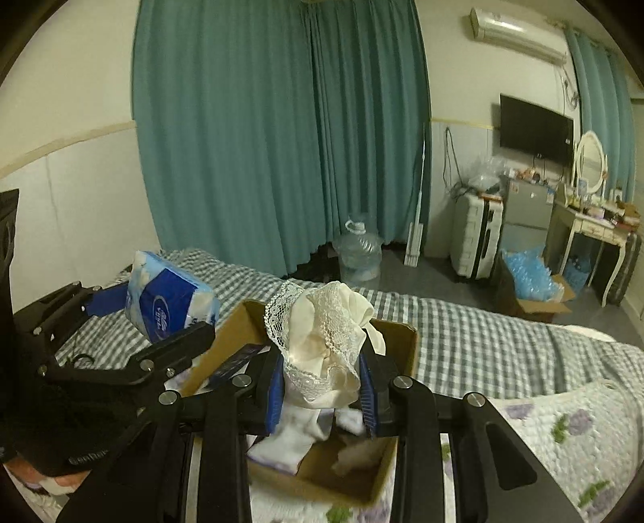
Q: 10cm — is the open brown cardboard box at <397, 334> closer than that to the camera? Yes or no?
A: no
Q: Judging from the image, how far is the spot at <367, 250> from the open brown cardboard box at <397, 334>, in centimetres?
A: 129.1cm
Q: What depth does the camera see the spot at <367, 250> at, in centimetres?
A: 151.2cm
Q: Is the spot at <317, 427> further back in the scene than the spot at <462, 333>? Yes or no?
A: no
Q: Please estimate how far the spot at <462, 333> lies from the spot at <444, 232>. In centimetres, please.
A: 176.6cm
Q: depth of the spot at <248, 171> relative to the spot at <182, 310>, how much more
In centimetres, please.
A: 108.5cm
